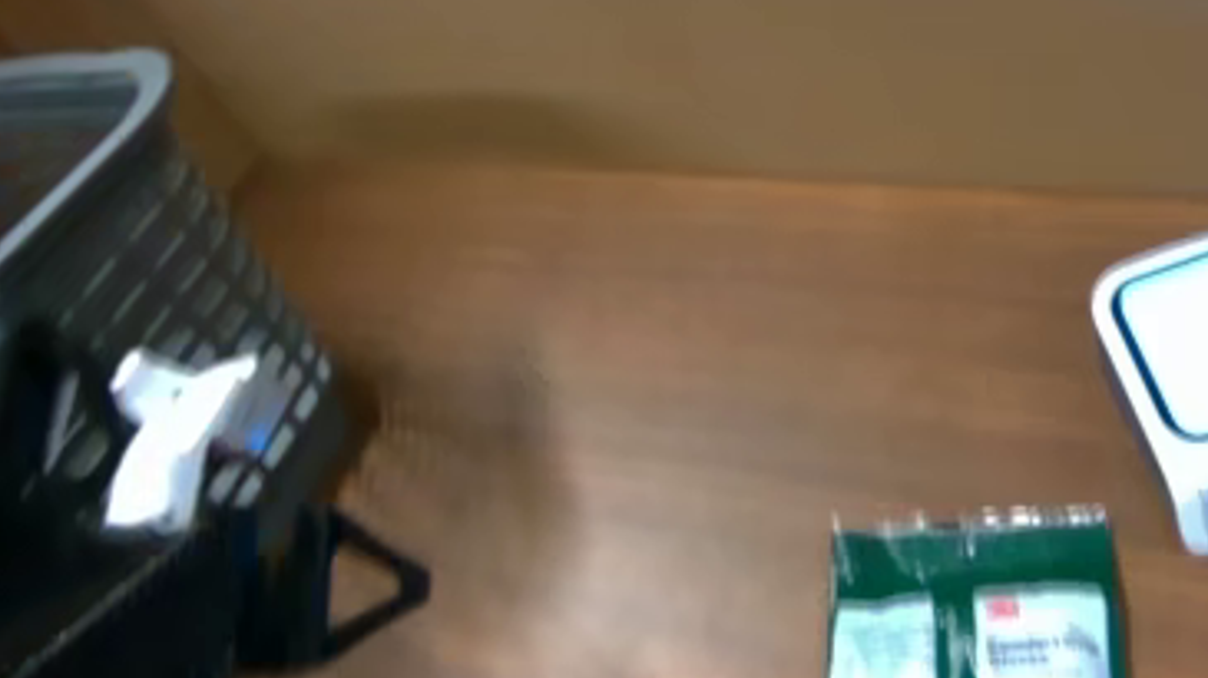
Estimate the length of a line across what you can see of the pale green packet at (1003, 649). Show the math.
True span ≈ 13.7 cm
Edges: (832, 649), (1123, 649)
Span in the image = 1123 - 832 = 291 px
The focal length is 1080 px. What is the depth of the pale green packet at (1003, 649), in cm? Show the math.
Depth = focal length × true span / span in the image = 1080 × 13.7 / 291 = 50.8 cm
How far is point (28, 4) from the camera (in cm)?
86.3
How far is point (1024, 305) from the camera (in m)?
0.649
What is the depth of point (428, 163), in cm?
96.5
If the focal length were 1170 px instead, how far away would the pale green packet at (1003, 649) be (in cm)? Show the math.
Depth = focal length × true span / span in the image = 1170 × 13.7 / 291 = 55.1 cm
